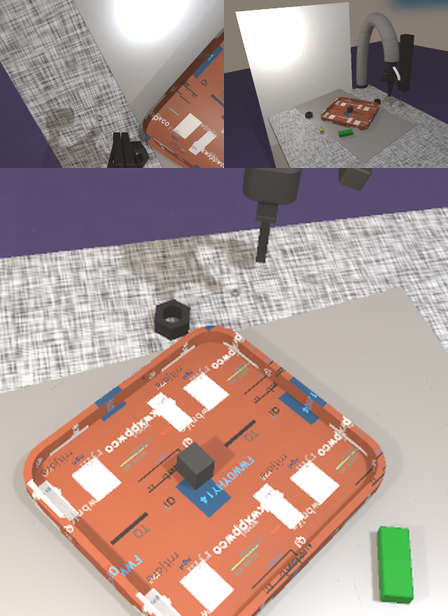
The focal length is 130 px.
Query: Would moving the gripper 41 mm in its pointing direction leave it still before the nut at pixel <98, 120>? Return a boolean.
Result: true
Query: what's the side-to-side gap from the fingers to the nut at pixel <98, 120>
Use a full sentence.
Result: The arm's lateral step to align the jaws with the nut at pixel <98, 120> is 30 mm left.
